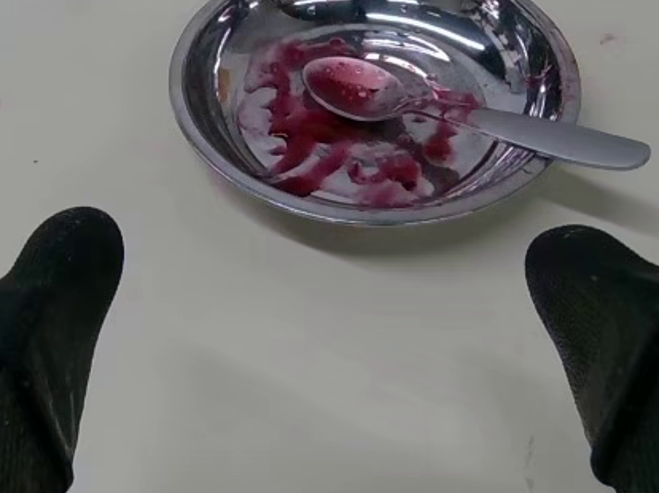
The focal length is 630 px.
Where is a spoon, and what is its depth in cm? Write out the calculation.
Position in the image: (476, 120)
Opposite edges: (303, 74), (622, 168)
Size in pixels = √((622 − 303)² + (168 − 74)²) = 333 px
Actual size ≈ 11.6 cm
Depth = focal length × actual size / size in pixels = 630 × 11.6 / 333 = 21.9 cm
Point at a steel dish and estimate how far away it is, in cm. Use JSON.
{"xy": [239, 21], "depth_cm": 25.3}
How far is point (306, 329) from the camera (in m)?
0.184
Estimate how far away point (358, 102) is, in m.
0.232
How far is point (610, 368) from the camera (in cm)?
7.8
